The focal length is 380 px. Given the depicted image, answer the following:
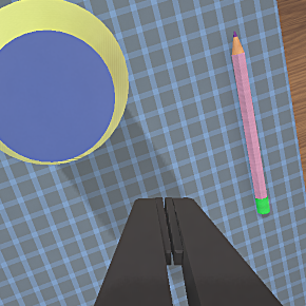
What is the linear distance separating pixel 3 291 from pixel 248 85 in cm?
21.7

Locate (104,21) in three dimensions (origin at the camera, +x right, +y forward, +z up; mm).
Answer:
(-29, 228, 79)

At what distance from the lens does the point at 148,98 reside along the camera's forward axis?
0.808 ft

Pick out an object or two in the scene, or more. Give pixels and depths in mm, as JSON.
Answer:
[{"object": "pencil", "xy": [249, 126], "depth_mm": 262}, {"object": "bottle", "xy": [44, 80], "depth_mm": 83}]

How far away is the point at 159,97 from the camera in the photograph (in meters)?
0.25

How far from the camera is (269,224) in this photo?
11.66 inches

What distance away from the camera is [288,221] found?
0.30m

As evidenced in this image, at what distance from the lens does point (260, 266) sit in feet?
1.00

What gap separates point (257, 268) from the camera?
0.30 meters

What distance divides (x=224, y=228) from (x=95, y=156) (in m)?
0.11

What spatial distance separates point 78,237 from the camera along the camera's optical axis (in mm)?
256

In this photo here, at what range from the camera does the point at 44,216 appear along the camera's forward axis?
9.67 inches

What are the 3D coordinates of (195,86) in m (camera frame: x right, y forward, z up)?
(0.028, 0.253, 0.044)
